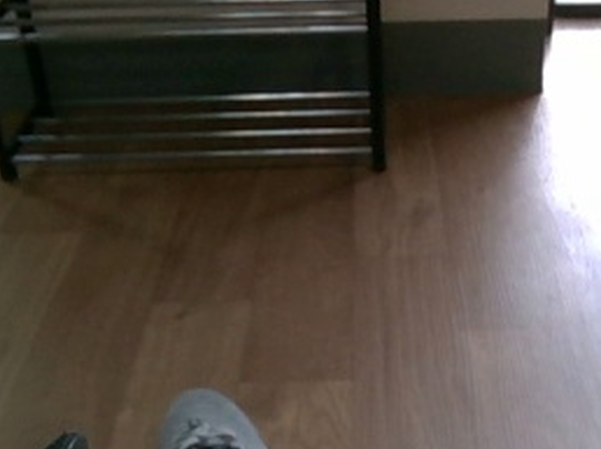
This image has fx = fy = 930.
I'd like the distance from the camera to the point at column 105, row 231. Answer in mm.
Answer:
Approx. 1138 millimetres.
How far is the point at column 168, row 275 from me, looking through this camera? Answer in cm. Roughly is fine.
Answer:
Approx. 104 centimetres.
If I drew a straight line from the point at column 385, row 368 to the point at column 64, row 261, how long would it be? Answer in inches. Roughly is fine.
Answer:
Approx. 16 inches.
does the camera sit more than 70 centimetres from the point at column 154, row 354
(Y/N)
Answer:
Y.
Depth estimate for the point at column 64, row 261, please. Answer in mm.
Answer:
Approx. 1082 millimetres.
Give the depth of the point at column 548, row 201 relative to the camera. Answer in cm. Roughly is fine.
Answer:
Approx. 113 centimetres.
